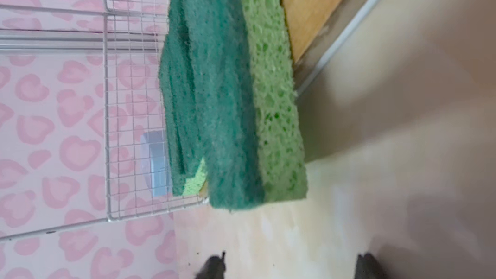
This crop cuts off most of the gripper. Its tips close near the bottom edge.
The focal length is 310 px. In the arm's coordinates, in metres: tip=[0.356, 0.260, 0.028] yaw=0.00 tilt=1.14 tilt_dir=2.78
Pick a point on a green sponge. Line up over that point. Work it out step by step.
Green sponge: pixel (234, 124)
Going straight down, the gripper lands at: (351, 252)
Error right in the picture ~ -0.012 m
Error up in the picture ~ 0.042 m
Picture right, in the arm's axes = (cos(yaw), sin(yaw)) = (cos(0.00), sin(0.00)) = (1.000, 0.000)
Picture up, in the arm's axes = (-sin(yaw), cos(yaw)) = (0.000, 1.000)
Move = error right * picture right + error up * picture up = -0.012 * (1.000, 0.000) + 0.042 * (0.000, 1.000) = (-0.012, 0.042) m
Target = tip + move = (0.356, 0.260) + (-0.012, 0.042) = (0.344, 0.302) m
Distance to move = sqrt((-0.012)**2 + 0.042**2) = 0.044 m
Lined up already (within 0.02 m)? 0.044 >= 0.02, so no
